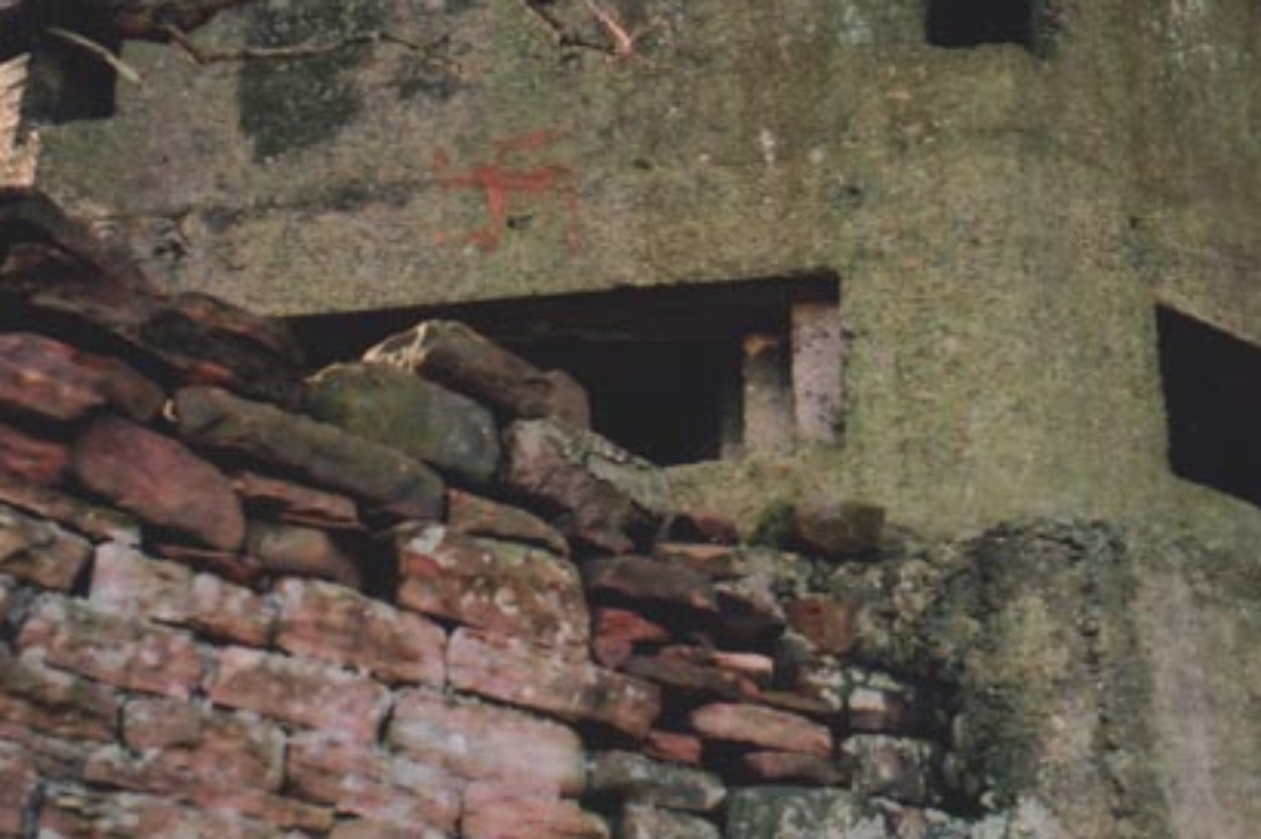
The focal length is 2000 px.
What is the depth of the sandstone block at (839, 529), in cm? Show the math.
Endpoints: (796, 530), (886, 527)
Physical size: about 20.9 cm
Size in pixels = sqrt((886 - 796)^2 + (530 - 527)^2) = 90 px
Distance = focal length * physical size / size in pixels = 2000 * 20.9 / 90 = 464.4 cm
